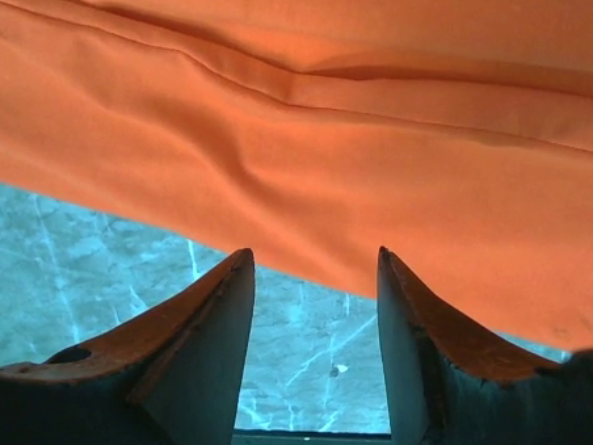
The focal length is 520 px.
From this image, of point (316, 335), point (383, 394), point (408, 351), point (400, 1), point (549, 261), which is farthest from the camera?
point (383, 394)

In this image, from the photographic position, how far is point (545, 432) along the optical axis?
39 mm

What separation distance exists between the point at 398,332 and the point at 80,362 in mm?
55

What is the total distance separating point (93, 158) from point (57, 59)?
0.046 m

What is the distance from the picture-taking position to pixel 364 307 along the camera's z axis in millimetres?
251

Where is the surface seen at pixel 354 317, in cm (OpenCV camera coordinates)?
(2.9, 4.7, 25.7)

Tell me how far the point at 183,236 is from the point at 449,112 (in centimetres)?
12.5

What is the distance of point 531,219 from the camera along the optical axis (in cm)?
18.7

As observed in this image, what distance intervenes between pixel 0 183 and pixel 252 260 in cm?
16.1

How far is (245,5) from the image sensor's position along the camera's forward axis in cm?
16.2

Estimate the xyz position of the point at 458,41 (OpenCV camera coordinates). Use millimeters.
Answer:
(50, -55, 152)

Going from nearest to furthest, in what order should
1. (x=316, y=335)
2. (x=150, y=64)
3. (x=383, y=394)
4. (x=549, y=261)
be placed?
(x=150, y=64)
(x=549, y=261)
(x=316, y=335)
(x=383, y=394)

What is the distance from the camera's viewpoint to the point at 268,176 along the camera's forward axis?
0.195 metres

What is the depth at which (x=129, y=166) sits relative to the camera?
8.18 inches

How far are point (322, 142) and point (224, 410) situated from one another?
0.100 m

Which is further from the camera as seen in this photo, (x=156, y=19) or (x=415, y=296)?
(x=156, y=19)

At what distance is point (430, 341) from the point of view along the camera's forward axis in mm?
81

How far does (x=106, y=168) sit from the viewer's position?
0.211m

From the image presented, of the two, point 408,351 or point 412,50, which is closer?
point 408,351

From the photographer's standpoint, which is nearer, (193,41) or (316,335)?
(193,41)

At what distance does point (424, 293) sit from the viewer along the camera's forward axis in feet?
0.348

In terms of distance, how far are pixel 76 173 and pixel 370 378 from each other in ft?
0.610

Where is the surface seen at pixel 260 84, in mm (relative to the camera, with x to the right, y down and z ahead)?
(-12, -45, 169)
